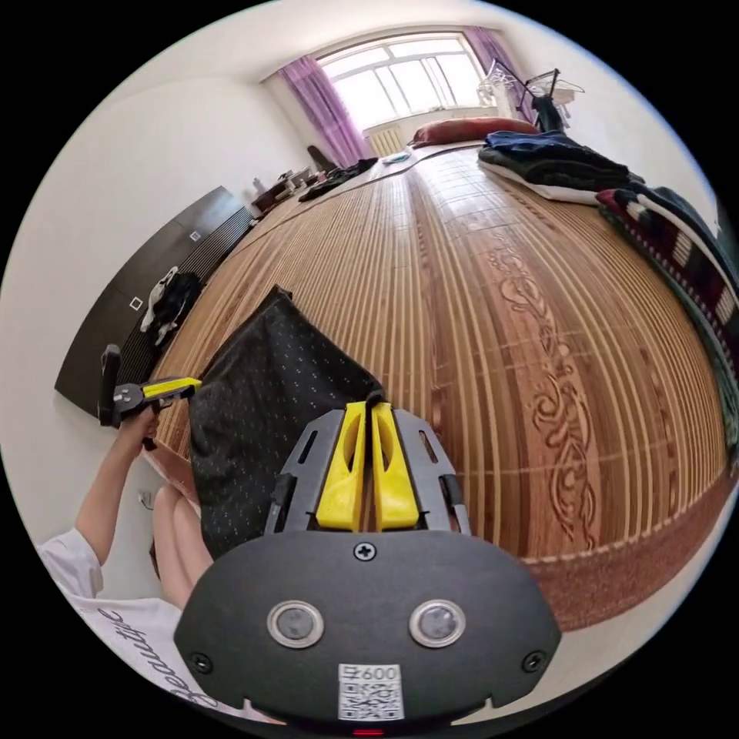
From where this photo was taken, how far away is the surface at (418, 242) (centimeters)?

33

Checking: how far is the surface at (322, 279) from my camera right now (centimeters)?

41

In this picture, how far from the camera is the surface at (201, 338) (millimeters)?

621

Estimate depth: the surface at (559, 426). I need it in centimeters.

12

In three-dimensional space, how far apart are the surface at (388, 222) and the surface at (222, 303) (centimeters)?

65

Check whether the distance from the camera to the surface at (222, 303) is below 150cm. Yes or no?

yes

